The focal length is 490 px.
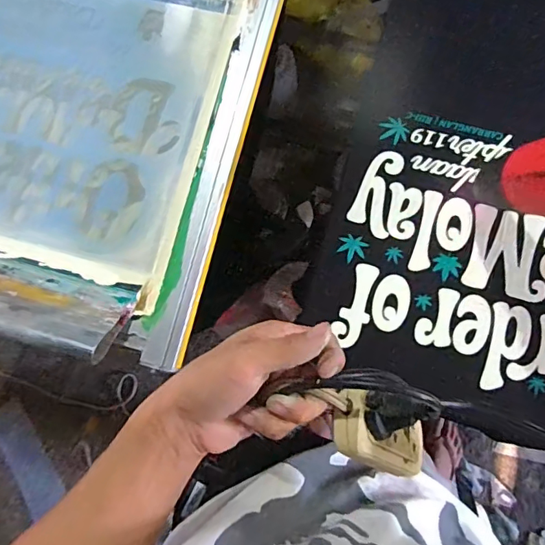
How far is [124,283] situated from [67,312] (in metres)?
0.070

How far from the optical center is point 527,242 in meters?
0.563

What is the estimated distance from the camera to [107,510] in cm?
34.9

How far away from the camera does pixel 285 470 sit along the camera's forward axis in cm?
45.5

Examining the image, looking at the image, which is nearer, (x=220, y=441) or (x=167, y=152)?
(x=220, y=441)

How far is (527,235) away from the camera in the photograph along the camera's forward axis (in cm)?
56.5

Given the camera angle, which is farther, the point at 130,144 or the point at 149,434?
the point at 130,144

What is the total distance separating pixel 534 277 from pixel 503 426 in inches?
6.87

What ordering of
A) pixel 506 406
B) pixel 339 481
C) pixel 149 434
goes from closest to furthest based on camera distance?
pixel 149 434, pixel 339 481, pixel 506 406

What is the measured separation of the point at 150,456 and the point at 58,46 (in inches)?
22.47

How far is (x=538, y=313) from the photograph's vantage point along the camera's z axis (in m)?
0.549

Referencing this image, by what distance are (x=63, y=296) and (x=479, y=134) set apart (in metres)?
0.532

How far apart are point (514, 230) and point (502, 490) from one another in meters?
1.064

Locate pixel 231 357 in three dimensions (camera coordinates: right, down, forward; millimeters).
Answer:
(-24, 53, 325)

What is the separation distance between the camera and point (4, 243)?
63.5cm

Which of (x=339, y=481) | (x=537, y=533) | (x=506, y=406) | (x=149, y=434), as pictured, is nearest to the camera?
(x=149, y=434)

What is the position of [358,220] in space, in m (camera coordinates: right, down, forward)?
(0.109, -0.065, 0.599)

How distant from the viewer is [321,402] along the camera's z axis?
34.0cm

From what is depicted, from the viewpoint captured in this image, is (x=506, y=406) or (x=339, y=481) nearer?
(x=339, y=481)

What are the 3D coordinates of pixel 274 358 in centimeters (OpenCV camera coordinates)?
(0.3, 5.4, 32.0)

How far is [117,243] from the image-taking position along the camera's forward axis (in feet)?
2.062

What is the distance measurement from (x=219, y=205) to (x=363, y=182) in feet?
0.588

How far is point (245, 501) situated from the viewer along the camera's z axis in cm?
39.4
